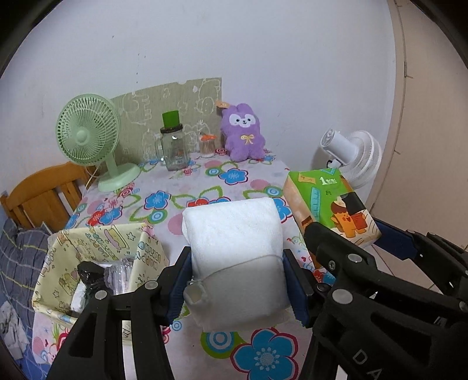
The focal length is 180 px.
<question>Distance between the flowered table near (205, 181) and the green desk fan near (91, 137) please
Measure in centimeters.</question>
<answer>34.9 cm</answer>
<question>Would you mind estimating how wide the purple plush is? Measure in centimeters.</question>
<answer>12.7 cm</answer>
<question>How far apart, point to point, are the purple plush near (243, 133) and the tissue pack near (328, 205)? Measure in centimeters.</question>
<answer>49.7 cm</answer>
